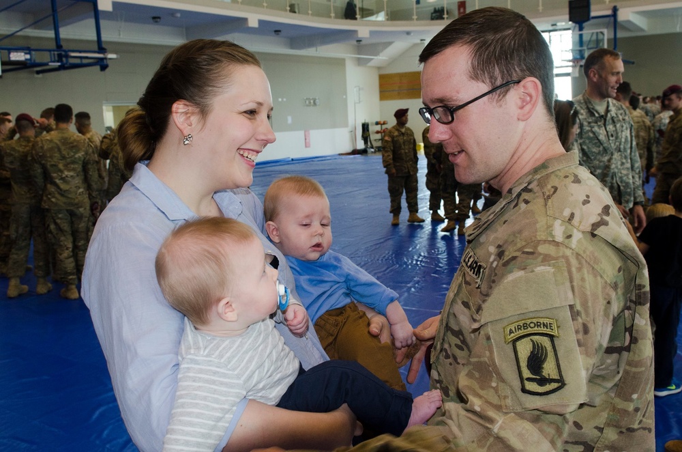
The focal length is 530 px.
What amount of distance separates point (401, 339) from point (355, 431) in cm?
62

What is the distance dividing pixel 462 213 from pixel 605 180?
332 centimetres

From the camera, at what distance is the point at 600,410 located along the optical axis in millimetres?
1203

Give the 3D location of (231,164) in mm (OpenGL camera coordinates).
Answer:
(-324, 181, -1574)

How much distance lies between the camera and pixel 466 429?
1.12 m

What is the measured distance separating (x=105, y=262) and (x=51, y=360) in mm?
3644

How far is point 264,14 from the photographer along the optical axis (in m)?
16.0

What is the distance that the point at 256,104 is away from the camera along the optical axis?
5.16 ft

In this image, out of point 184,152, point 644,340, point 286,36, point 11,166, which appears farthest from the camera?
point 286,36

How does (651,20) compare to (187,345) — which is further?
(651,20)

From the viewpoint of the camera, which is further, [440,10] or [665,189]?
[440,10]

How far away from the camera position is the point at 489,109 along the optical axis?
1.38 metres

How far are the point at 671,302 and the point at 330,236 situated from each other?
7.53 ft

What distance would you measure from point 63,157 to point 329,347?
4928 mm

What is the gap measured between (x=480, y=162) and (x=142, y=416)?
1037 millimetres

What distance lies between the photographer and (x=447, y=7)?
19.7 m

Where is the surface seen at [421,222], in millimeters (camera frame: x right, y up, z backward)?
(1305, 61, -8648)

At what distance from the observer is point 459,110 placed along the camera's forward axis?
141 centimetres

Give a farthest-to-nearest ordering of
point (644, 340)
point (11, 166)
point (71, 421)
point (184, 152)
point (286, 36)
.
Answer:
point (286, 36), point (11, 166), point (71, 421), point (184, 152), point (644, 340)

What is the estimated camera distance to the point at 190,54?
60.5 inches

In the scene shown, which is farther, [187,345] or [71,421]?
[71,421]

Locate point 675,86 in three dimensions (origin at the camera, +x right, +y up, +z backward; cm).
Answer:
(471, 196, -747)

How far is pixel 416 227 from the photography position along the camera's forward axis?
27.5 feet
